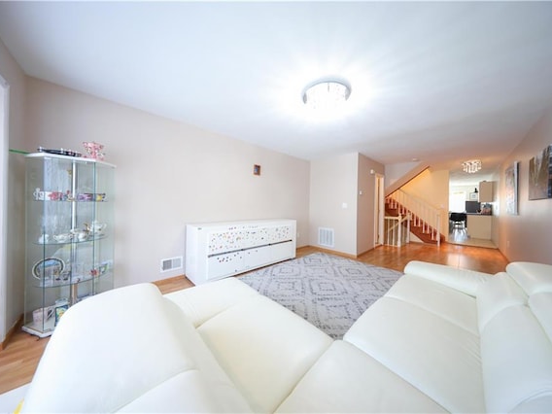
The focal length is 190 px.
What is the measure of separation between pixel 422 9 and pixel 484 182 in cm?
842

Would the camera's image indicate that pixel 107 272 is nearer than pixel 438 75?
No

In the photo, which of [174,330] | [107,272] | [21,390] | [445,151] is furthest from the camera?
[445,151]

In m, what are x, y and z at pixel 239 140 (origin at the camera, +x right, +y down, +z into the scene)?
(-0.60, -1.19, 3.48)

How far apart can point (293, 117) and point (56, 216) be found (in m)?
2.69

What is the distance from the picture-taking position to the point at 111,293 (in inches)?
38.5

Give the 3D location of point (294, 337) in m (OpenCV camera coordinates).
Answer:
(0.11, 0.68, 0.98)

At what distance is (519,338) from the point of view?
0.71 metres

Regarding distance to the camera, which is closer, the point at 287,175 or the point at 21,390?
the point at 21,390

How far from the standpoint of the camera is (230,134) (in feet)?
10.7

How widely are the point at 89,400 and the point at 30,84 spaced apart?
292 centimetres

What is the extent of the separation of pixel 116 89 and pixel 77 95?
1.52 ft

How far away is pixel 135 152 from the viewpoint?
2548mm

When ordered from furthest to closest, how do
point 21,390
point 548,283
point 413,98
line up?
1. point 413,98
2. point 21,390
3. point 548,283

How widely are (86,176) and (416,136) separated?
4.39 m

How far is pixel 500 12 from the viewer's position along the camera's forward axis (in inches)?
40.8

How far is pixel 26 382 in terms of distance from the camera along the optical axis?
137cm

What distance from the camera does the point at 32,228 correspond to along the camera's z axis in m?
1.94

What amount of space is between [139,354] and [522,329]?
1.47 meters

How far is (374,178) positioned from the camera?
464 cm

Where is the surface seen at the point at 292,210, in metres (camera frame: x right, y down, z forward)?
(0.44, 0.08, 4.47)

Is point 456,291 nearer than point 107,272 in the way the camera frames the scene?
Yes

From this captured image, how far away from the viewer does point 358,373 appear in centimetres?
76
